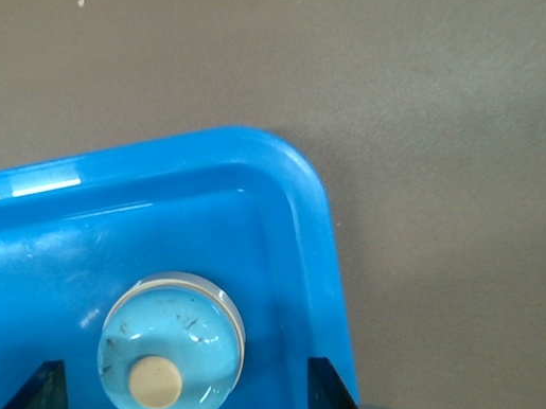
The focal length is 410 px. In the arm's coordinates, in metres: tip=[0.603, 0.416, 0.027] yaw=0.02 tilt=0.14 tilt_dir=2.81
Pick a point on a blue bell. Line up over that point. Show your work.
Blue bell: at (171, 350)
Going straight down, the gripper lands at: (186, 366)
Gap right in the image ≈ -0.003 m
Gap up in the image ≈ 0.011 m
Image right, in the arm's axes = (cos(yaw), sin(yaw)) = (cos(0.02), sin(0.02)) = (1.000, 0.020)
Image up, in the arm's axes = (-sin(yaw), cos(yaw)) = (-0.020, 1.000)
Move = gap right × image right + gap up × image up = -0.003 × (1.000, 0.020) + 0.011 × (-0.020, 1.000) = (-0.003, 0.011) m
Target = tip + move = (0.603, 0.416) + (-0.003, 0.011) = (0.600, 0.427) m
Length of the move = √((-0.003)² + 0.011²) = 0.011 m
Lined up already (within 0.02 m)? 0.011 < 0.02, so yes
